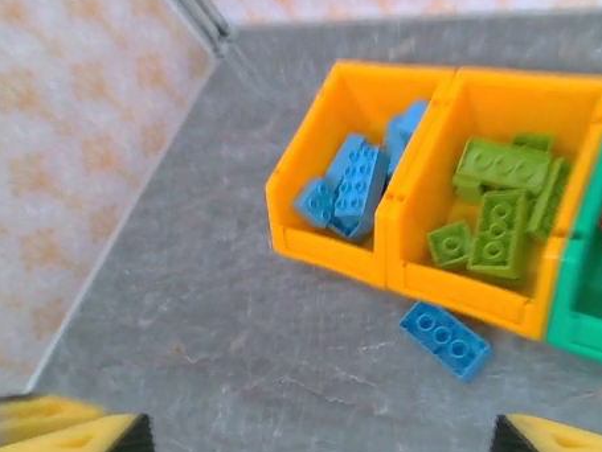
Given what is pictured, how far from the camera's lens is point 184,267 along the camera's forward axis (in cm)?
56.4

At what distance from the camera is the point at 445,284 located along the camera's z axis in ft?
1.208

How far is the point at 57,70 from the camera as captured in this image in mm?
639

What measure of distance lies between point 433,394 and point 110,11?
2.000 ft

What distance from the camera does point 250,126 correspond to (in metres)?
0.628

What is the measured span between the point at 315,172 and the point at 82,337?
1.094 ft

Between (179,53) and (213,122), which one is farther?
(179,53)

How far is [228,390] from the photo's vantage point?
463mm

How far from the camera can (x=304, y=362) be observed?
44.1 centimetres

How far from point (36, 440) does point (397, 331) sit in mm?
361

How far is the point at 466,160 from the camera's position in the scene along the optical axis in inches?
16.11

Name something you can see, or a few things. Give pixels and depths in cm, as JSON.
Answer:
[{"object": "green bricks", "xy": [494, 214], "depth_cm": 38.2}]

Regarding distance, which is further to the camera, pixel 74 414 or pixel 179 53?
pixel 179 53

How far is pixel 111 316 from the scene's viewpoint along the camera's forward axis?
58.2 centimetres

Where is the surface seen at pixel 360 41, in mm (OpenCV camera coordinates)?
(70, -215, 608)

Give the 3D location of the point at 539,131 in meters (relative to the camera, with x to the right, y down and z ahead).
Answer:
(0.185, -0.073, 0.396)

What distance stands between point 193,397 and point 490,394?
0.266 meters

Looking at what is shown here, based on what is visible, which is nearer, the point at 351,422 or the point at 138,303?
the point at 351,422
